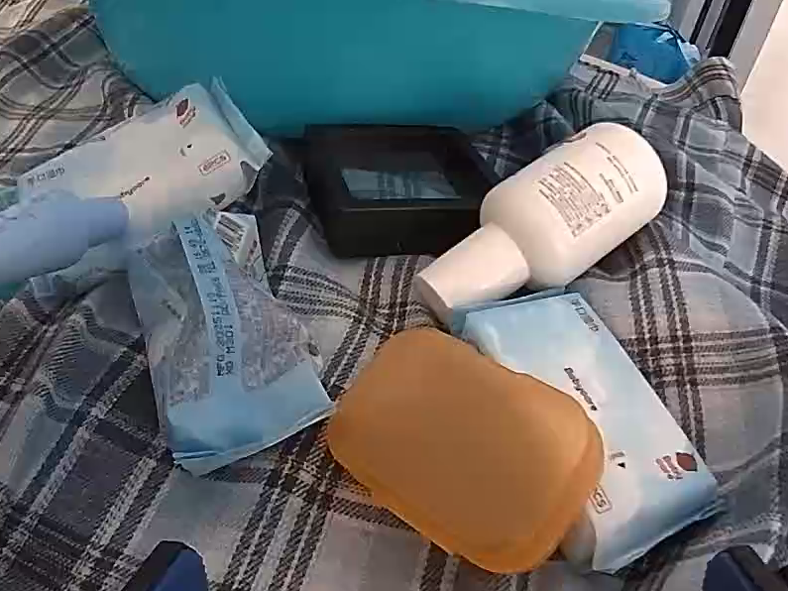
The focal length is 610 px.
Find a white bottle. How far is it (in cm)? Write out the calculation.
Location: (571, 205)
Edge pixels: (505, 180), (575, 277)
Apparent size = √((575 - 505)² + (277 - 180)²) = 120 px
Actual size ≈ 3.7 cm
Depth = focal length × actual size / apparent size = 610 × 3.7 / 120 = 18.8 cm
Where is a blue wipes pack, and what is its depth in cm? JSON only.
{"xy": [235, 380], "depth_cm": 13.6}
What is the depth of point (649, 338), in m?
0.174
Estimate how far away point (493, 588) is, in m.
0.133
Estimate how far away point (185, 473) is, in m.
0.140
